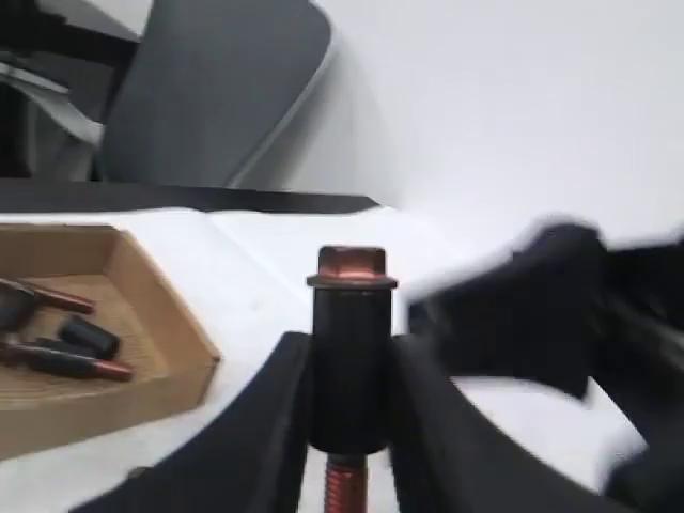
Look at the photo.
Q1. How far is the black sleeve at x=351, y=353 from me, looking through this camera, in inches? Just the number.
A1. 4.2

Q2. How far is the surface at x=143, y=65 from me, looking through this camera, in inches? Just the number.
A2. 42.4

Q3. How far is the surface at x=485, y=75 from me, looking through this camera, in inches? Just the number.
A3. 29.7

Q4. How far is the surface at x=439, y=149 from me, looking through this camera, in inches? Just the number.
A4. 32.0

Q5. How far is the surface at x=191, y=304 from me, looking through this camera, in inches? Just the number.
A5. 16.9

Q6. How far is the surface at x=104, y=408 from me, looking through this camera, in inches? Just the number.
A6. 11.0

